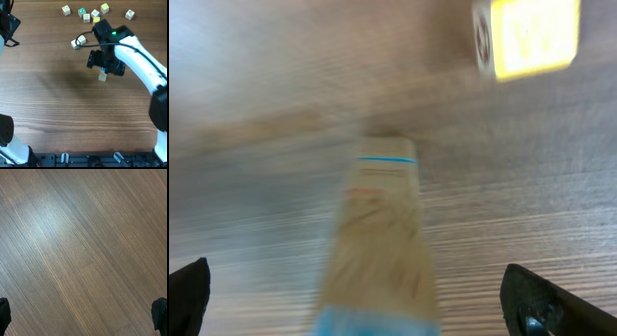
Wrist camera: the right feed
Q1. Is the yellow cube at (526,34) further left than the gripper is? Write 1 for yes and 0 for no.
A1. 0

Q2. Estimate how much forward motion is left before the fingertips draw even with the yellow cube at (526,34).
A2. 5.3 centimeters

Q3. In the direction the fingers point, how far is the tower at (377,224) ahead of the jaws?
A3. 0.9 centimeters

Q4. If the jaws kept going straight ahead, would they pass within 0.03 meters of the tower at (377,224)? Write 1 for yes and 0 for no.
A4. 1

